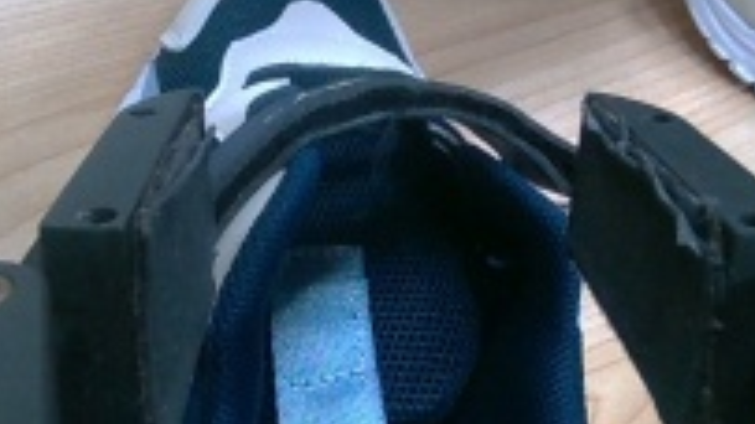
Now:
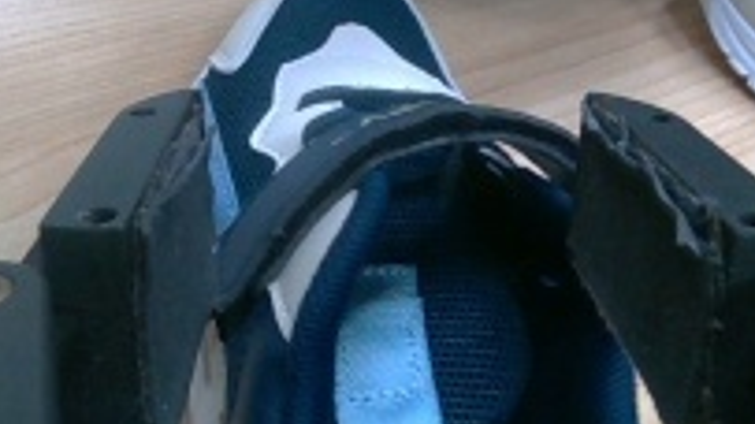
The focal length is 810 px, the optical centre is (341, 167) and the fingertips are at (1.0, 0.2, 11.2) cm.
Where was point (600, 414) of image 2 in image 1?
[544, 397]
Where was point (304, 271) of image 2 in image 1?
[228, 252]
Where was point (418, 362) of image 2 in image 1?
[361, 345]
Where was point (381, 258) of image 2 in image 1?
[321, 239]
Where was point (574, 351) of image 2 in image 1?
[520, 333]
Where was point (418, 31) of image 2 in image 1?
[377, 7]
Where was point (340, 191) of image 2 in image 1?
[270, 169]
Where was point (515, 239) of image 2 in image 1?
[463, 219]
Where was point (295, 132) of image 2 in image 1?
[239, 110]
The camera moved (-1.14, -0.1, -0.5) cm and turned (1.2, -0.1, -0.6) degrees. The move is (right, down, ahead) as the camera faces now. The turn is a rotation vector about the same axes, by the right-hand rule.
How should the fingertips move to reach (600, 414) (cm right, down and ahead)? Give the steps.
Same point in image 1: (544, 397)
Lens distortion: small
Corrected for the turn = (544, 397) rotated by (-1.2, 0.1, 0.6) degrees = (544, 418)
Shift in x = 544 − 600 = -56 px
Pixels from centre = 544 − 341 = 203 px
Depth = (focal length × move right − pixels from centre × move ahead) / shift = (810 × (-1.14) − 203 × (-0.5)) / (-56) = (-923.4 − (-101.5)) / (-56) = -821.9 / (-56) = 14.7 cm
Right of the camera = (x − centre x) × depth / focal length = (600 − 341) × 14.7 / 810 = 4.7 cm
Down from the camera = (y − centre y) × depth / focal length = (414 − 167) × 14.7 / 810 = 4.5 cm
Offset = (right, down, depth) − fingertips = (4.7, 4.5, 14.7) − (1.0, 0.2, 11.2) = (3.7, 4.3, 3.5) cm
Is that point where the fingertips would close? no
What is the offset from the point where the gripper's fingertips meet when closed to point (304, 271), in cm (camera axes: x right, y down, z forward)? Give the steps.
Same point in image 1: (228, 252)
Lens distortion: small
Corrected for the turn = (228, 252) rotated by (-1.2, 0.1, 0.6) degrees = (228, 268)
Shift in x = 228 − 304 = -76 px
Pixels from centre = 228 − 341 = -113 px
Depth = (focal length × move right − pixels from centre × move ahead) / shift = (810 × (-1.14) − (-113) × (-0.5)) / (-76) = (-923.4 − 56.5) / (-76) = -979.9 / (-76) = 12.9 cm
Right of the camera = (x − centre x) × depth / focal length = (304 − 341) × 12.9 / 810 = -0.6 cm
Down from the camera = (y − centre y) × depth / focal length = (271 − 167) × 12.9 / 810 = 1.7 cm
Offset = (right, down, depth) − fingertips = (-0.6, 1.7, 12.9) − (1.0, 0.2, 11.2) = (-1.6, 1.5, 1.7) cm
Is that point where the fingertips would close? no
